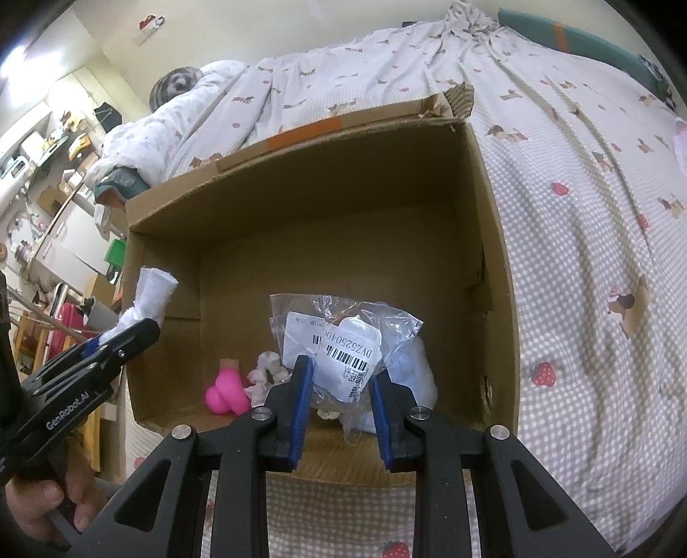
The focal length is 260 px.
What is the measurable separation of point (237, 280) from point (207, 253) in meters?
0.058

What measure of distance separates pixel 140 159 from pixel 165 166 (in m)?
0.084

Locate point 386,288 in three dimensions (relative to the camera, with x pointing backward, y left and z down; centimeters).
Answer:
(-21.3, -3.7, -0.7)

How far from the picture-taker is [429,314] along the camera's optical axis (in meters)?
0.198

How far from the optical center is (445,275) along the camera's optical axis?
198 mm

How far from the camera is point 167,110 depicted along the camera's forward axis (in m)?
0.496

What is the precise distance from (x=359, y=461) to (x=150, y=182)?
2.131ft

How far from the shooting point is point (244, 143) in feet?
1.780

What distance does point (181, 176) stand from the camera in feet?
0.838

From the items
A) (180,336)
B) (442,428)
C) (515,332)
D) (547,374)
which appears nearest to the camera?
(442,428)

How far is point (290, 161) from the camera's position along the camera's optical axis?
0.142 meters

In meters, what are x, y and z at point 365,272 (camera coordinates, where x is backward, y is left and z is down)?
(-0.220, -0.020, -0.021)

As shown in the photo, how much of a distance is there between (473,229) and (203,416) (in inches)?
10.59

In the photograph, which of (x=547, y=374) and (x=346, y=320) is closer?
(x=346, y=320)

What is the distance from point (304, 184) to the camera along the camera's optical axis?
0.171 metres

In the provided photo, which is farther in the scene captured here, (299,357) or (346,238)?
(346,238)

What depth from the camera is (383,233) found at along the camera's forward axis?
0.714 feet
